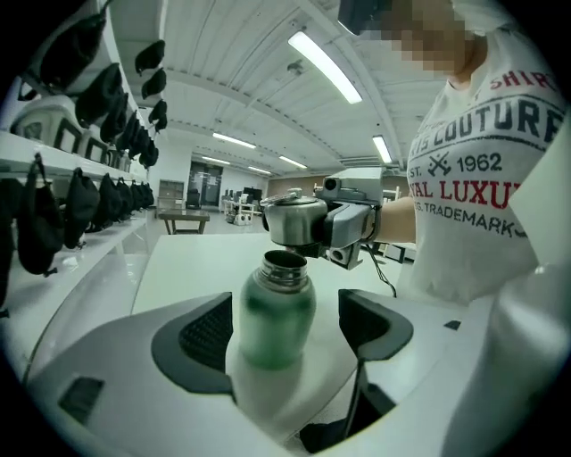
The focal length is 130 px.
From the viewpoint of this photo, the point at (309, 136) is 3.00 meters away.
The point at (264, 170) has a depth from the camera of 5.06 meters.
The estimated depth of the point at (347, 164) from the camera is 4.11 meters.
